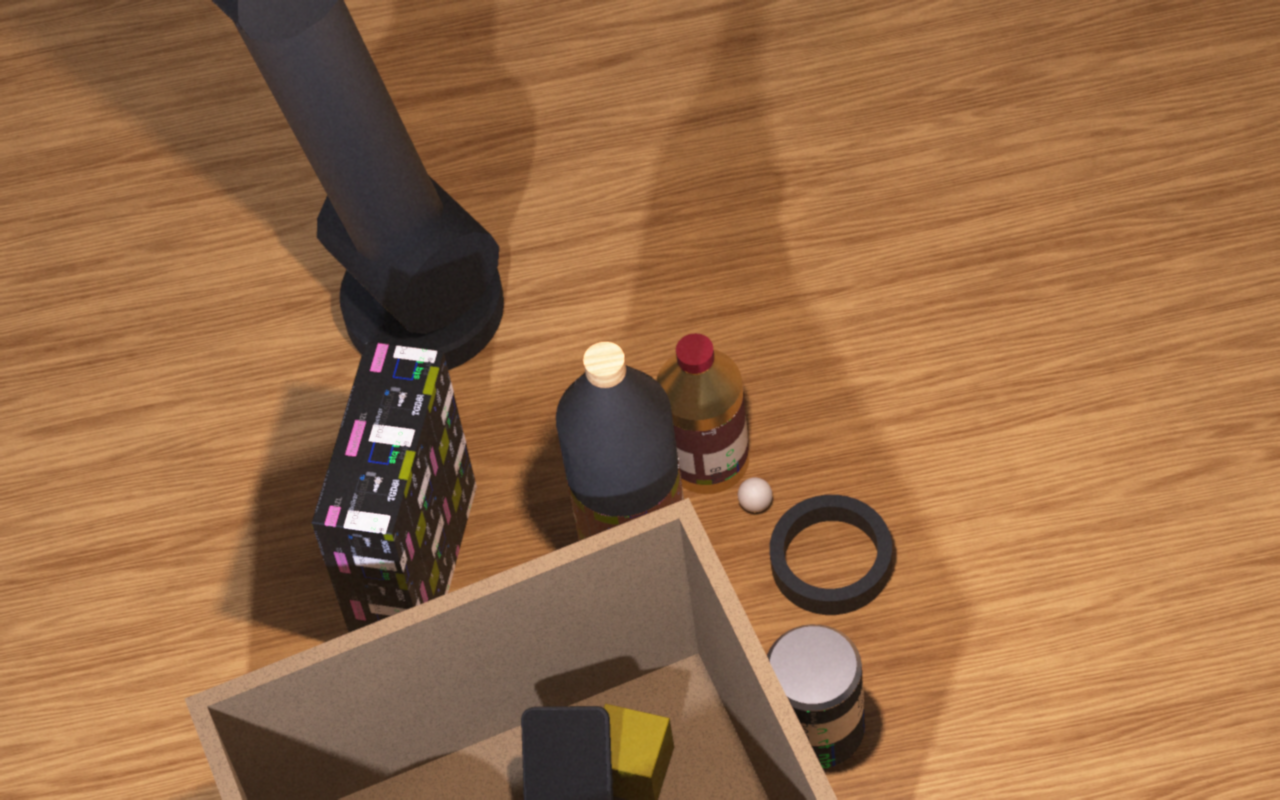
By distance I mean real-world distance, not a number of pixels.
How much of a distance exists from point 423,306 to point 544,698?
1.158 ft

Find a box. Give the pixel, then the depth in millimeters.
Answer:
(395, 487), 2429 millimeters

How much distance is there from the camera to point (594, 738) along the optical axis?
2.434m

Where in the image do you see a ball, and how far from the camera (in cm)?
(754, 494), 261.0 cm

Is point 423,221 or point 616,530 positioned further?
point 423,221

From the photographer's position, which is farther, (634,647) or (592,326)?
(592,326)

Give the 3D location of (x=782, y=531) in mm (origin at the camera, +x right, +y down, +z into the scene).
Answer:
(116, 107, 2592)

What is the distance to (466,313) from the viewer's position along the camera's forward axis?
2.718 meters

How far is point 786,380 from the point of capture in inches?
106.20

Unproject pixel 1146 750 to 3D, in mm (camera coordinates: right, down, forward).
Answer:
(394, 273, 2489)

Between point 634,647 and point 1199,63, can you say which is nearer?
point 634,647

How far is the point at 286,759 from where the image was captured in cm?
243.7

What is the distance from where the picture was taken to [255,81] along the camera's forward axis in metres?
2.916

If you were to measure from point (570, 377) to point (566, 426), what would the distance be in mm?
317

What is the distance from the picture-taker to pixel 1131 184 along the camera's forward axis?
2775 millimetres

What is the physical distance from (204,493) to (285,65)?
18.48 inches

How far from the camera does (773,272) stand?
2.757 meters

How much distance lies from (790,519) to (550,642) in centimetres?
25.5

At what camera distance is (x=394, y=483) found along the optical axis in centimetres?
243.1
